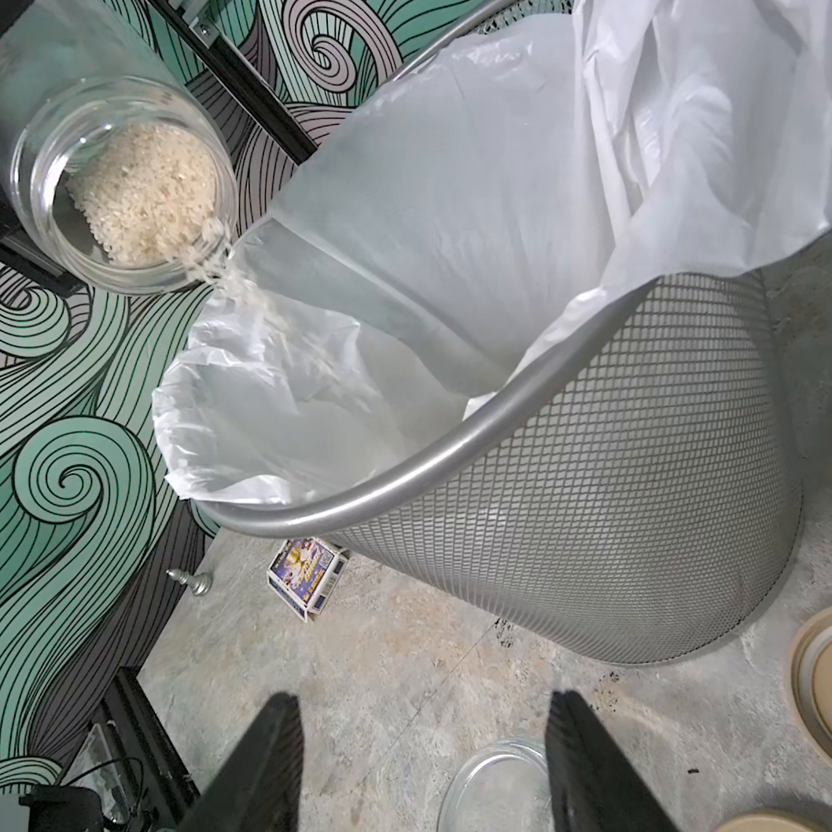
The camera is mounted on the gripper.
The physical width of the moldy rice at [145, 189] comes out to 5.8cm.
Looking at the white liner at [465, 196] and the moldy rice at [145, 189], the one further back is the white liner.
